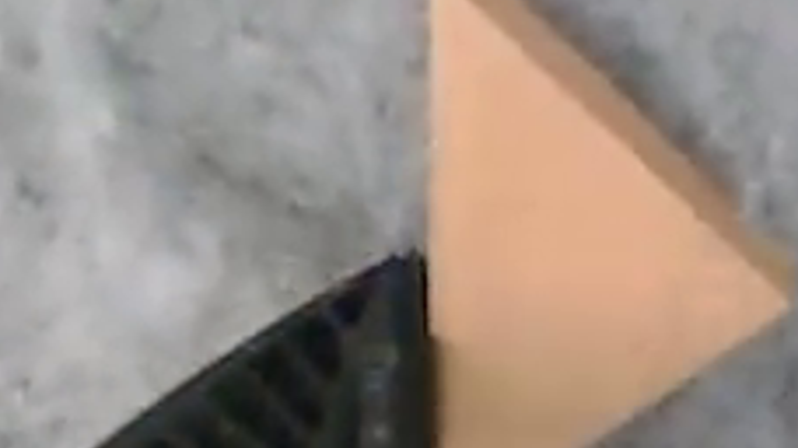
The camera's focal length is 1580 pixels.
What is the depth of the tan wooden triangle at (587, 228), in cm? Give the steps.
Actual span ≈ 2.2 cm
Edges: (428, 231), (746, 226)
Apparent span = √((746 - 428)² + (231 - 226)²) = 318 px
Depth = focal length × actual span / apparent span = 1580 × 2.2 / 318 = 10.9 cm
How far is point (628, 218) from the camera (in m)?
0.107
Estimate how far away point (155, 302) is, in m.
0.120
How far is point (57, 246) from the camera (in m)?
0.118
